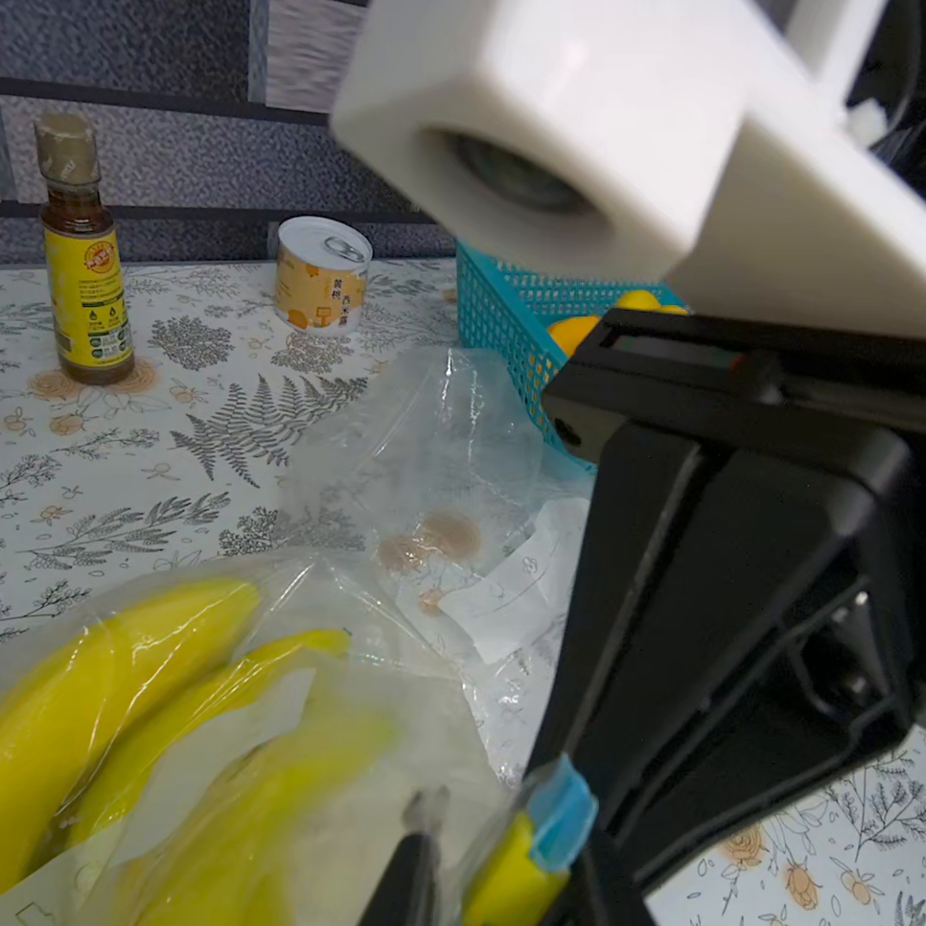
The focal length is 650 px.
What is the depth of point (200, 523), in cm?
39.1
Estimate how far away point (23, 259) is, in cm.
52.0
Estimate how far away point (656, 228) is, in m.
0.06
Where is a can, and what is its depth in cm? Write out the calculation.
Location: (321, 281)
Endpoints: (321, 327), (326, 219)
Span in pixels = √((326 - 321)² + (327 - 219)²) = 108 px
Physical span ≈ 8.5 cm
Depth = focal length × physical span / span in pixels = 650 × 8.5 / 108 = 51.2 cm
